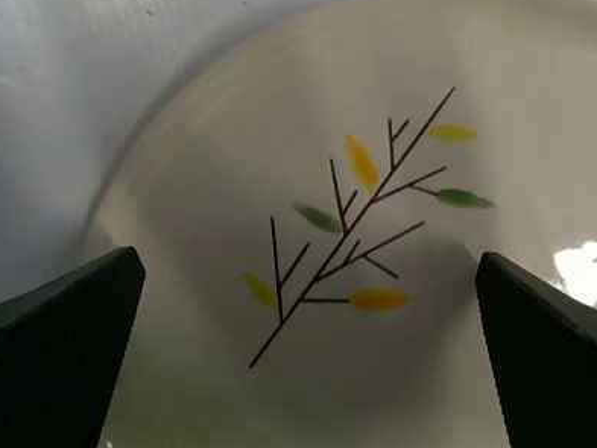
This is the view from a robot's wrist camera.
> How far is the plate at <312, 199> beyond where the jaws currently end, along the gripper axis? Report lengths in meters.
Approximately 0.025m.
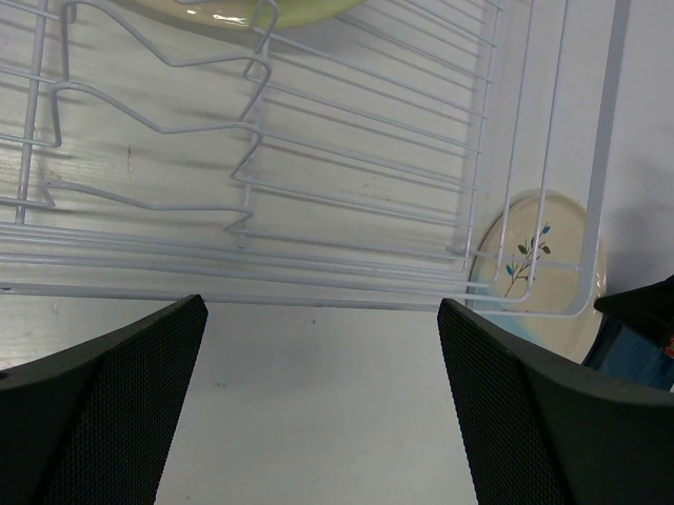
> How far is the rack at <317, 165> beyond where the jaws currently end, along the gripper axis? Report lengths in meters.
Approximately 0.154m.
